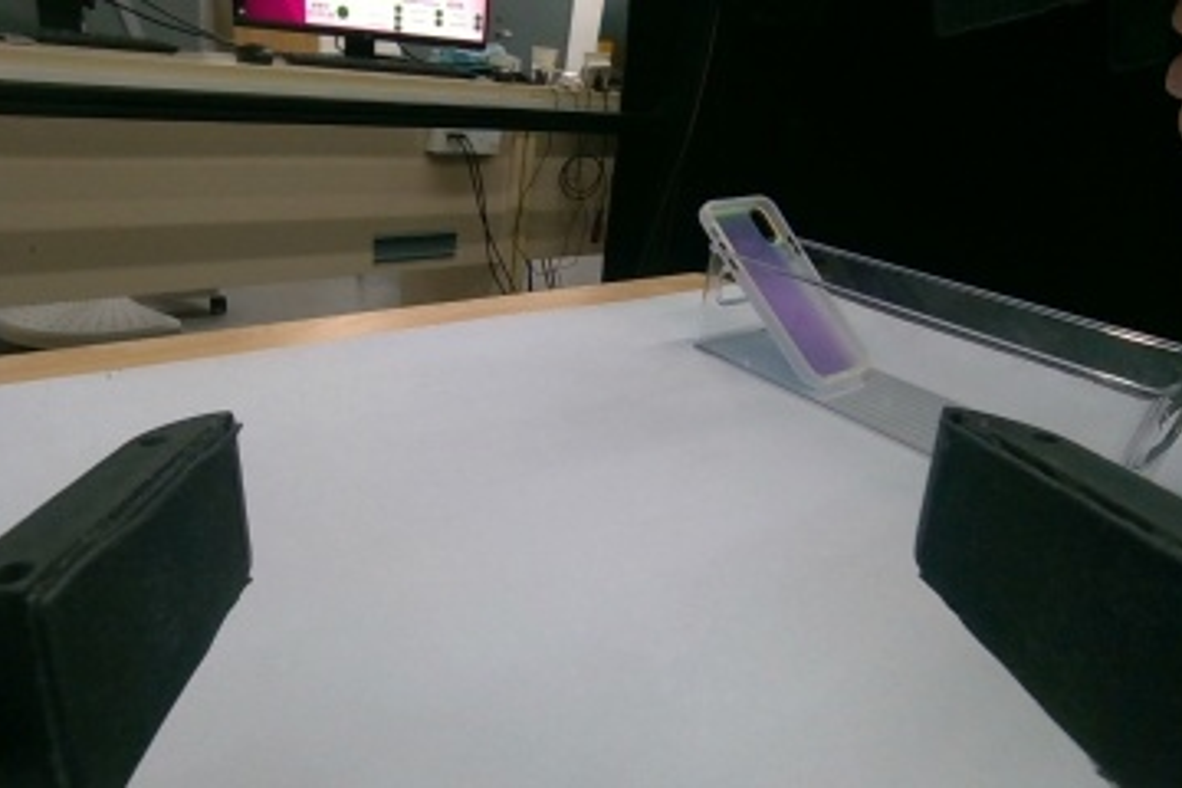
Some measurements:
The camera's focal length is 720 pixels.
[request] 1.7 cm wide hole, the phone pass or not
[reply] No
